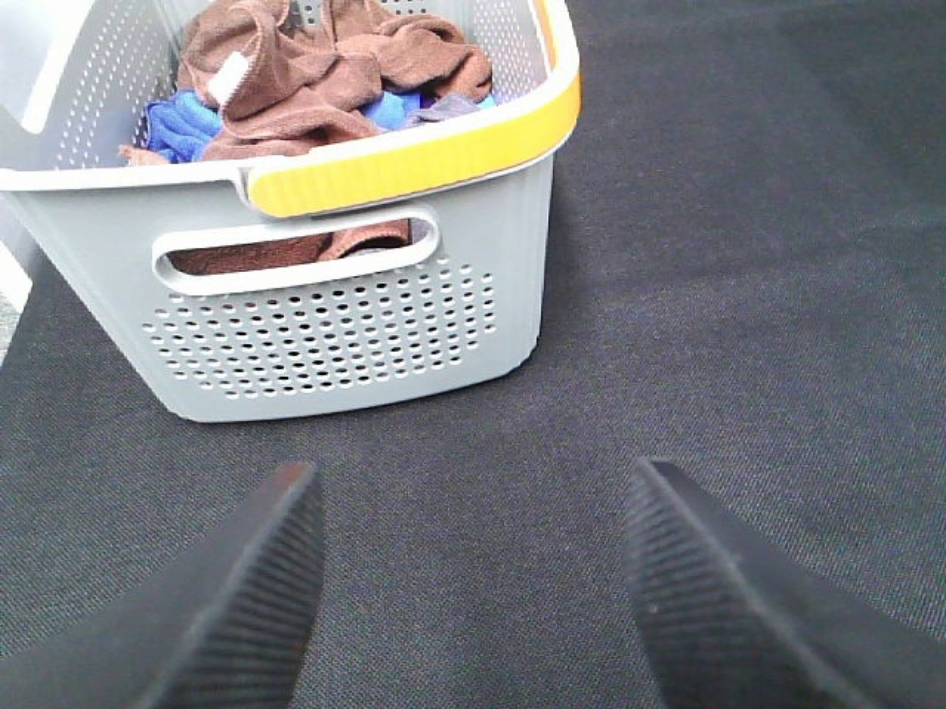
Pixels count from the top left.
Report the distance the blue cloth @ 182,124 lies ahead of the fingertips along the gripper's heading.
1. 637 millimeters 2. 396 millimeters 3. 247 millimeters
2
Say the move that gets the fingers lined up with the grey cloth @ 454,104.
1. 5 millimeters left, then 33 millimeters up 2. 5 millimeters left, then 33 millimeters down
1
Aligning with the blue cloth @ 182,124. Lateral correction? Vertical correction?
1. 182 millimeters right, then 23 millimeters down 2. 182 millimeters left, then 23 millimeters up 3. 182 millimeters right, then 23 millimeters up 4. 182 millimeters left, then 23 millimeters down
2
How far ahead of the fingertips is the grey cloth @ 454,104, measured along the gripper's pointing direction?
1. 437 millimeters 2. 255 millimeters
1
